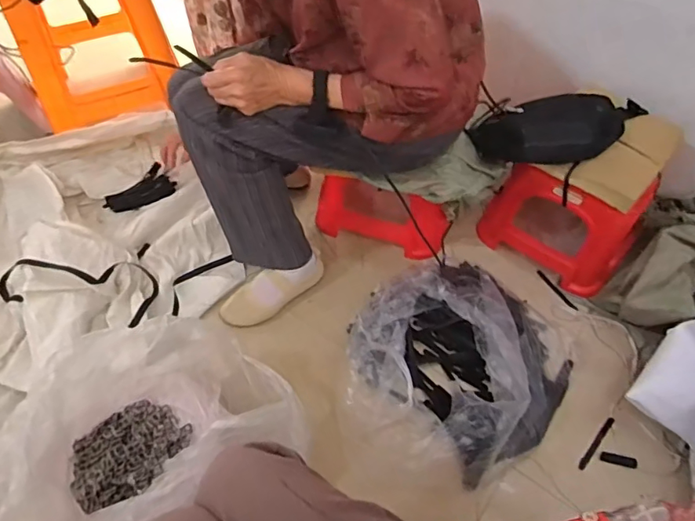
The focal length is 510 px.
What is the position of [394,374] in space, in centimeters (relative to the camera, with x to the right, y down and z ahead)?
(9.4, 22.9, 101.9)

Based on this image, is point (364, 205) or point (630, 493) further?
point (364, 205)

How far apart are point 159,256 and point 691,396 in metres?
1.10

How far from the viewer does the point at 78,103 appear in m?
1.31

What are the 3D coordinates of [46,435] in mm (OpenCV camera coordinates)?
(-398, 231, 670)

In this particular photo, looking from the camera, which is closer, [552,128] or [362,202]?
[552,128]

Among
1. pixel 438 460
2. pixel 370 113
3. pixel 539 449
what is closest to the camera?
pixel 370 113

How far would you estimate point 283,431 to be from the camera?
0.79 metres

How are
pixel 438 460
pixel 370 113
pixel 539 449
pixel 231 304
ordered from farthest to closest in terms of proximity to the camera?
1. pixel 231 304
2. pixel 539 449
3. pixel 438 460
4. pixel 370 113

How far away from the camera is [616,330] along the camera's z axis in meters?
1.14

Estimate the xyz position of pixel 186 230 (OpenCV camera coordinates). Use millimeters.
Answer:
(-370, -69, 1162)

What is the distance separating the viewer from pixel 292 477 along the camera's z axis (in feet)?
1.69

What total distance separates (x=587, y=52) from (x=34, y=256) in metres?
1.36

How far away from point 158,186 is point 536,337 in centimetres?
97.8

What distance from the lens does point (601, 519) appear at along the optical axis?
389 millimetres

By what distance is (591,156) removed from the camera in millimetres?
1016

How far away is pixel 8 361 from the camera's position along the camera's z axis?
0.98 m

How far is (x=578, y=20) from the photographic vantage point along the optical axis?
4.030 ft

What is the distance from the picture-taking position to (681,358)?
96.9 cm

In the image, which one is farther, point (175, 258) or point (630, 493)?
point (175, 258)

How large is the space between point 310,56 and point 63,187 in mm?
786

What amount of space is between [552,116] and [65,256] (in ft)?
3.30

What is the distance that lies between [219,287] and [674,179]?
113.3 centimetres
